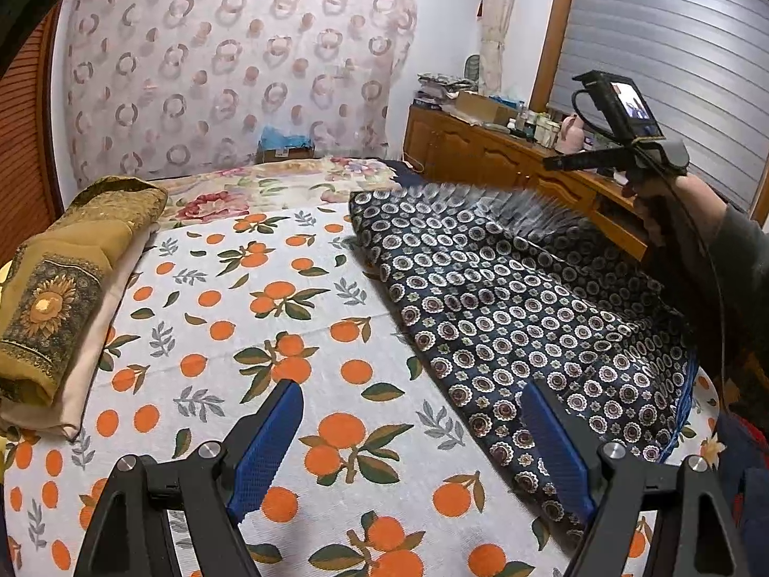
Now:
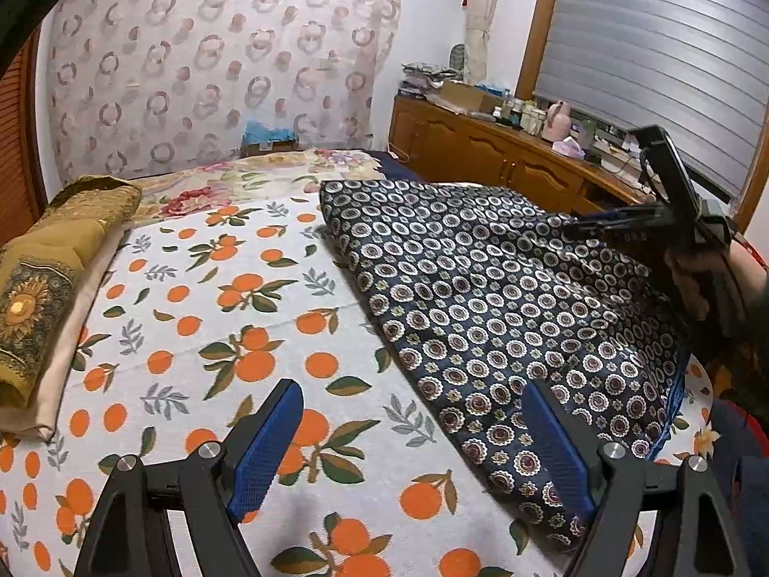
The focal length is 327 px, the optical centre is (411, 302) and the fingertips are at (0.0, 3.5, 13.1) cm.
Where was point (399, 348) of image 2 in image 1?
[431, 357]
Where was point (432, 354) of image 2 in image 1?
[462, 363]
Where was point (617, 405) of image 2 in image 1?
[630, 413]
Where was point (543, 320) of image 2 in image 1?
[562, 333]
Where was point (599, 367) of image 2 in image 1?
[614, 378]
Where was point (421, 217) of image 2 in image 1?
[448, 228]
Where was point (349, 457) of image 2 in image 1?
[385, 459]
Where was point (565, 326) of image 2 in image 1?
[582, 339]
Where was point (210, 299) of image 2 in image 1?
[243, 304]
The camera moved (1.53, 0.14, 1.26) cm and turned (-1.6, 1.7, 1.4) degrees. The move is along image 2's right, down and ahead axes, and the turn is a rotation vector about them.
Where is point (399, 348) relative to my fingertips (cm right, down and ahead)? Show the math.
Match in image 1: (431, 357)
Lens distortion: small
Corrected for the turn = (431, 357) rotated by (1.6, -1.7, -1.4) degrees = (422, 347)
Parallax in x = 422 - 399 = 23 px
Pixels from centre = 422 - 411 = 11 px
Depth = (focal length * move right - pixels from centre * move ahead) / parallax = (327 * 1.53 - 11 * 1.26) / 23 = (500.31 - 13.86) / 23 = 486.45 / 23 = 21.1 cm
Right of the camera = (x - centre x) * depth / focal length = (399 - 411) * 21.1 / 327 = -0.8 cm
Down from the camera = (y - centre y) * depth / focal length = (348 - 302) * 21.1 / 327 = 3.0 cm
Offset = (right, down, depth) - fingertips = (-0.8, 3.0, 21.1) - (0.0, 3.5, 13.1) = (-0.8, -0.5, 8.0) cm
Between the fingers? no
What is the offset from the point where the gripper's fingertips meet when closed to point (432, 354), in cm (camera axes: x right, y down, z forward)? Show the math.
Match in image 1: (462, 363)
Lens distortion: small
Corrected for the turn = (462, 363) rotated by (1.6, -1.7, -1.4) degrees = (453, 352)
Parallax in x = 453 - 432 = 21 px
Pixels from centre = 453 - 411 = 42 px
Depth = (focal length * move right - pixels from centre * move ahead) / parallax = (327 * 1.53 - 42 * 1.26) / 21 = (500.31 - 52.92) / 21 = 447.39 / 21 = 21.3 cm
Right of the camera = (x - centre x) * depth / focal length = (432 - 411) * 21.3 / 327 = 1.4 cm
Down from the camera = (y - centre y) * depth / focal length = (354 - 302) * 21.3 / 327 = 3.4 cm
Offset = (right, down, depth) - fingertips = (1.4, 3.4, 21.3) - (0.0, 3.5, 13.1) = (1.4, -0.1, 8.2) cm
Between the fingers? no
